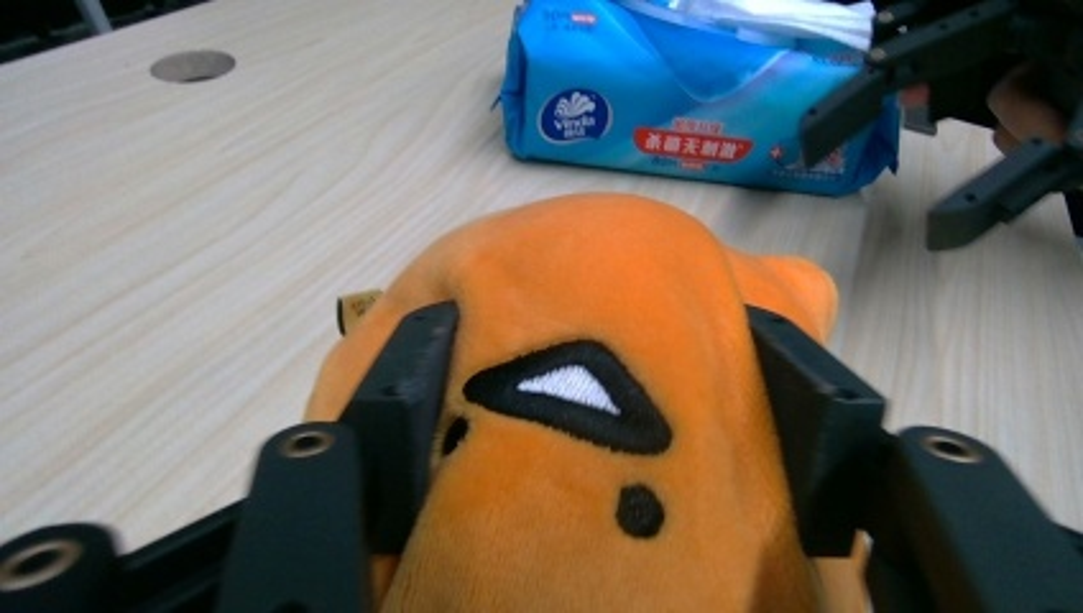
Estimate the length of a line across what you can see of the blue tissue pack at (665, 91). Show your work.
Physical size: about 19.9 cm
Opposite edges: (506, 72), (896, 119)
Size in pixels = sqrt((896 - 506)^2 + (119 - 72)^2) = 393 px
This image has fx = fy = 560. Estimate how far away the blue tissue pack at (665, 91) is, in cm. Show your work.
Distance = focal length * physical size / size in pixels = 560 * 19.9 / 393 = 28.4 cm
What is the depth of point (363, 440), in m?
0.07
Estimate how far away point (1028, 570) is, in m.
0.05
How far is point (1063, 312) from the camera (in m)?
0.26
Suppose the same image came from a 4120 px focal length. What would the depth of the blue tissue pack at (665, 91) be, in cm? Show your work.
Distance = focal length * physical size / size in pixels = 4120 * 19.9 / 393 = 208.6 cm
